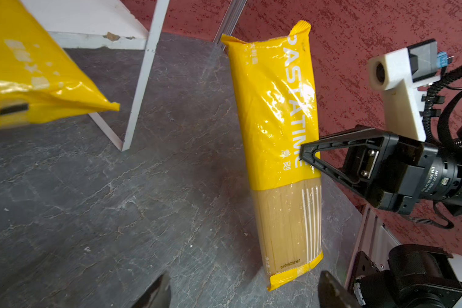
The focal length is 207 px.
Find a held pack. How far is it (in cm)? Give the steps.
Pixel: (277, 110)
Endpoints: (267, 40), (310, 270)
Apparent size = √((310 − 267)² + (270 − 40)²) = 234 px
Real size ≈ 24.7 cm
Depth = focal length × real size ÷ apparent size = 207 × 24.7 ÷ 234 = 21.8 cm
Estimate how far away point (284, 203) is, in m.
0.232
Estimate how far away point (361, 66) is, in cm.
55.3
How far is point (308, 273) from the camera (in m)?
0.360
